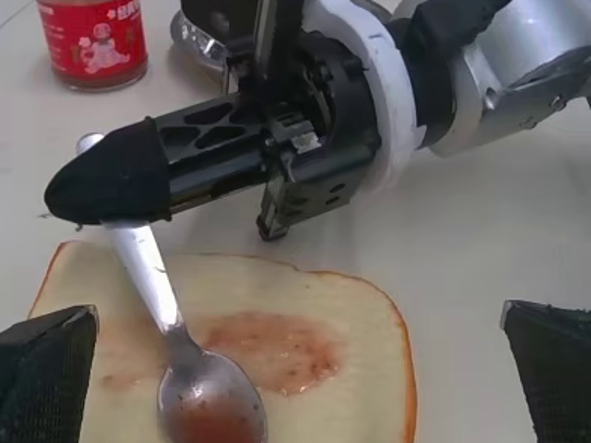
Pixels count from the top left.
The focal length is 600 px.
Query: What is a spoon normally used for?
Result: Scooping, stirring or eating food
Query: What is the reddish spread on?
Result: The slice of bread
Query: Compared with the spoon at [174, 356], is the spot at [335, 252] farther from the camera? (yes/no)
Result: yes
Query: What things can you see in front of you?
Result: A slice of bread with reddish spread, a metal spoon, a jar with a red label, and another robot arm with a black gripper on a white table.
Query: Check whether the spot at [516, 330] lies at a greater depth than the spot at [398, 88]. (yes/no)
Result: no
